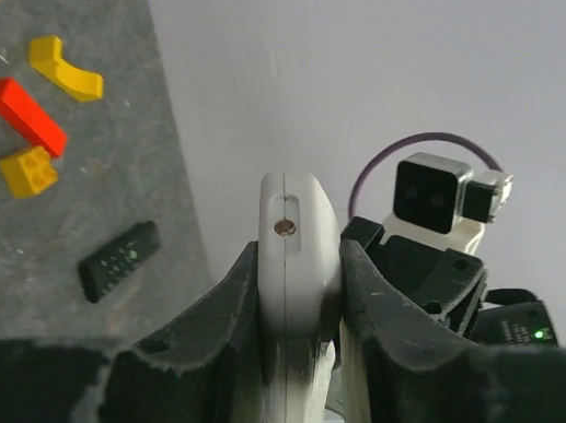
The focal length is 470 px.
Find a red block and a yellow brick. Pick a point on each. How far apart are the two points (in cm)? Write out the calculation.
Red block: pixel (11, 100), depth ≈ 37.0 cm
Yellow brick: pixel (31, 174), depth ≈ 37.1 cm
Difference in the image plane ≈ 6.1 cm
Depth difference = 37.1 - 37.0 = 0.1 cm
Total distance = √(difference in the image plane² + depth difference²) = √(6.1² + 0.1²) = 6.1 cm
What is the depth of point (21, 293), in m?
0.367
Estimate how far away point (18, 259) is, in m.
0.369
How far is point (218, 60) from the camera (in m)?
0.749
